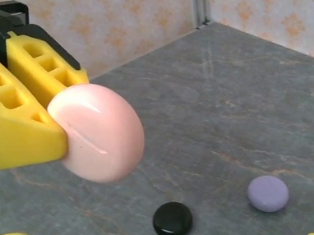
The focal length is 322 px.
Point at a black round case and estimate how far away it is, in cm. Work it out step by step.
Position in the image: (172, 220)
Endpoints: (152, 220), (192, 220)
Size in the image = 192 - 152 = 40 px
True size ≈ 4.8 cm
Distance from the camera = focal length × true size / size in the image = 322 × 4.8 / 40 = 38.6 cm
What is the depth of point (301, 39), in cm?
67.4
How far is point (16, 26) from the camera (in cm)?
17.3
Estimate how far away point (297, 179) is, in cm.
42.2
